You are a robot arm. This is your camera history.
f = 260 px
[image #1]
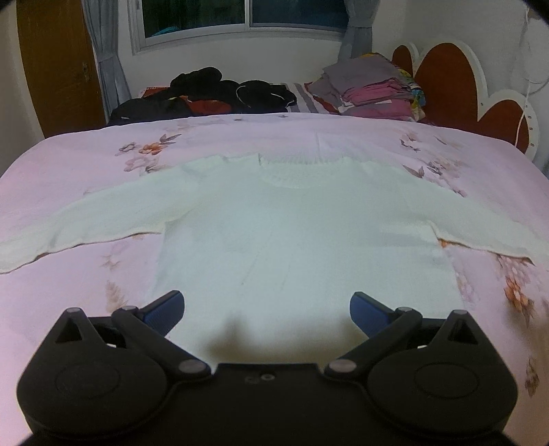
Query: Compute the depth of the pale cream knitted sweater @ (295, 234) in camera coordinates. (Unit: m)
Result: 0.310 m
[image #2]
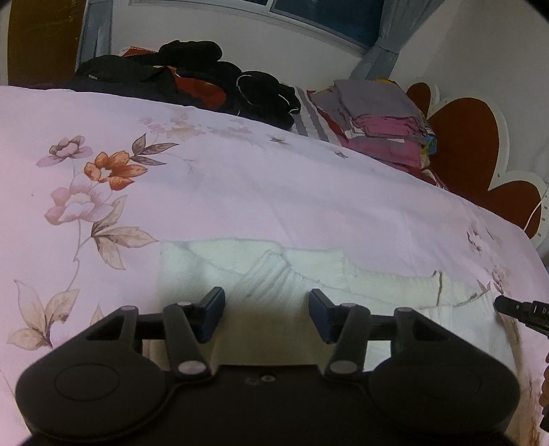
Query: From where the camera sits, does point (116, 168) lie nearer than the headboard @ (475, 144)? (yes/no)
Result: yes
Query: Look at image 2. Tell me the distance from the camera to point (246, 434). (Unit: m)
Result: 0.037 m
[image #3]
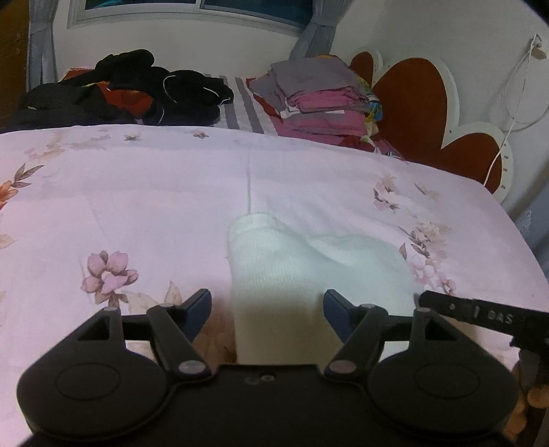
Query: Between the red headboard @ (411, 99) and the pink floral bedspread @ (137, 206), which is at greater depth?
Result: the red headboard
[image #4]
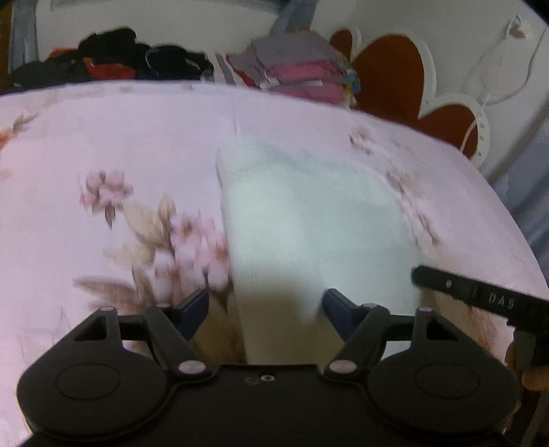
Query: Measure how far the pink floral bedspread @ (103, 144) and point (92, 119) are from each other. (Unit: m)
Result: 0.066 m
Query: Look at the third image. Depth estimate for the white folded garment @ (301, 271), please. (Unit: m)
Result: 0.173 m
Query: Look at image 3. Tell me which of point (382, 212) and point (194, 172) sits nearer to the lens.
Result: point (194, 172)
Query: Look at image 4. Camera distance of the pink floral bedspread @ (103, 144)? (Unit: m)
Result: 0.223 m
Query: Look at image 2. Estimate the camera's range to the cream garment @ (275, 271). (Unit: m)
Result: 0.172 m
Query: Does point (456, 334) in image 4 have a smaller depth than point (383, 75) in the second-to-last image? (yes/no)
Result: yes
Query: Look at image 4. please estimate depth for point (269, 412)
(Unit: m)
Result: 0.044 m
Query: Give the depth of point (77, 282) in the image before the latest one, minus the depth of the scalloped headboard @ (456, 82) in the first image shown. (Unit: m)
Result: -0.772 m
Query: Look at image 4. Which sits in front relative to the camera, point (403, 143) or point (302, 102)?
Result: point (302, 102)
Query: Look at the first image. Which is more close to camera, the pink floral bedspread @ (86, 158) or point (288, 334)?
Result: point (288, 334)
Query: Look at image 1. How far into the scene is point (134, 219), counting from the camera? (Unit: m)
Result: 0.330 m
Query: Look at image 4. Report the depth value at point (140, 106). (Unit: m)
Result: 0.284 m
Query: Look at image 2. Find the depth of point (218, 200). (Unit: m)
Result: 0.216 m
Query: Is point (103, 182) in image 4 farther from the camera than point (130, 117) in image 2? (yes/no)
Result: no
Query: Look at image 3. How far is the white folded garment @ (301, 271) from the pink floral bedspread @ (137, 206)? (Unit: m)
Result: 0.181 m
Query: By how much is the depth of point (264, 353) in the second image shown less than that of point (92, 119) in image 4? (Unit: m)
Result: 0.103 m
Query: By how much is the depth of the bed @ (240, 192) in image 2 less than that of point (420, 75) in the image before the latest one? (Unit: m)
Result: 0.751 m
